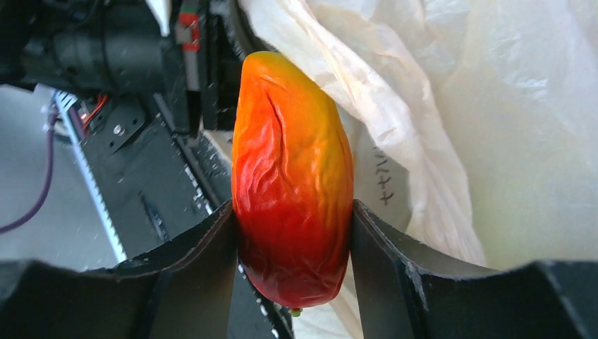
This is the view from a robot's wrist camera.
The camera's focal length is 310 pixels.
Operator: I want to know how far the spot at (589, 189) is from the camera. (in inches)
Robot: 7.7 inches
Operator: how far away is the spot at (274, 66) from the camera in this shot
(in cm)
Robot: 12.6 centimetres
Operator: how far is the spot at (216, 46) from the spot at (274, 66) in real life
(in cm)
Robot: 5.5 centimetres
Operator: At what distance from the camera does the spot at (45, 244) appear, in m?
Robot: 0.373 metres
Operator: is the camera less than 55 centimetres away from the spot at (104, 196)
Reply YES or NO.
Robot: YES
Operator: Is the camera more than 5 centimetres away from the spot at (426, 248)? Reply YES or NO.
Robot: YES
